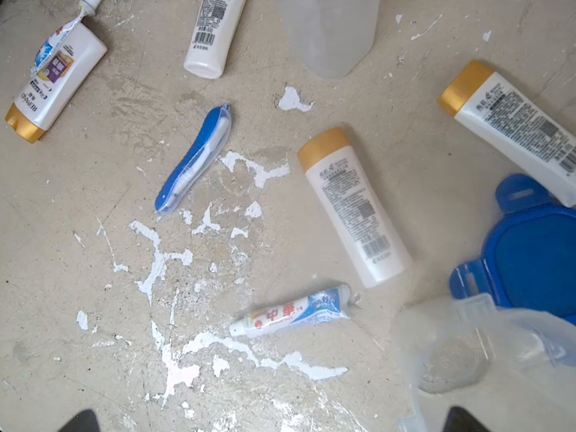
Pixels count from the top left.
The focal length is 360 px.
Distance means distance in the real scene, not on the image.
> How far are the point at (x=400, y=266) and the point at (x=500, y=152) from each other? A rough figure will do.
~12cm.
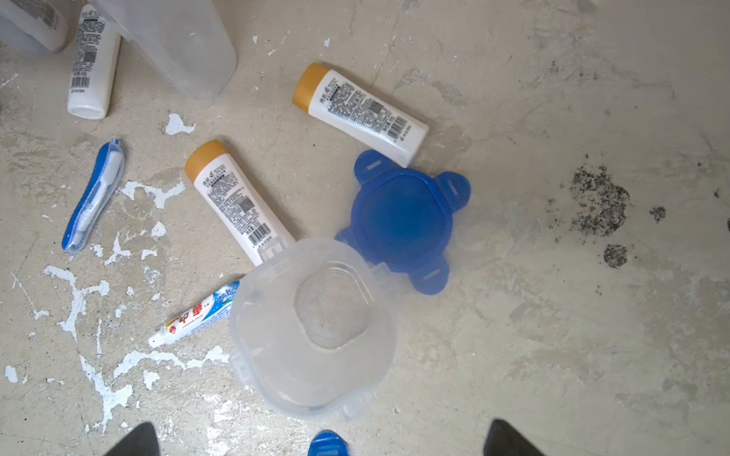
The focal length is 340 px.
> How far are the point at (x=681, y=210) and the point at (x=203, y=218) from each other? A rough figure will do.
~41cm.
